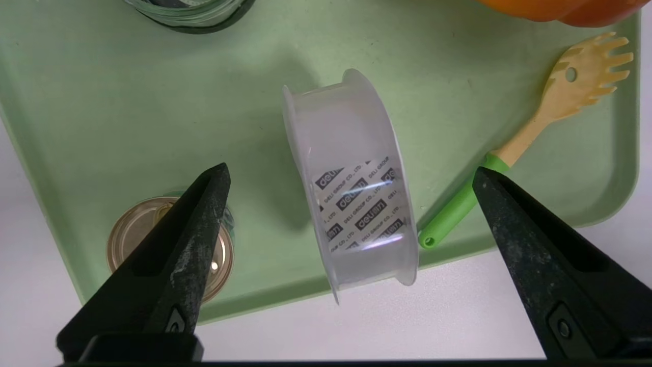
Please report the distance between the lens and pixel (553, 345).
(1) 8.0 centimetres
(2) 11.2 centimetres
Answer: (1) 8.0 centimetres
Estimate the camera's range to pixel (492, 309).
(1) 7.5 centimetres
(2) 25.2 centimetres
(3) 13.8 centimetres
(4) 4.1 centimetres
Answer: (2) 25.2 centimetres
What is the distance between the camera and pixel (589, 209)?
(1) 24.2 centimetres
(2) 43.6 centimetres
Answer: (1) 24.2 centimetres
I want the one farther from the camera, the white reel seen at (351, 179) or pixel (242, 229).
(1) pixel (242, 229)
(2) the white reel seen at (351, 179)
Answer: (1) pixel (242, 229)
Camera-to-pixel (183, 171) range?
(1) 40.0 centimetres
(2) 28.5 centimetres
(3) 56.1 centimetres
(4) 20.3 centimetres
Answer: (4) 20.3 centimetres
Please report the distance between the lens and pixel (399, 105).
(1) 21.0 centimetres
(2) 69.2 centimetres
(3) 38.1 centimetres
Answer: (1) 21.0 centimetres
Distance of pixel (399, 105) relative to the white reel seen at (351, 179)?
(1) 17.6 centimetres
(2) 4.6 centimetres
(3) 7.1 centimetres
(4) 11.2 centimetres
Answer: (4) 11.2 centimetres
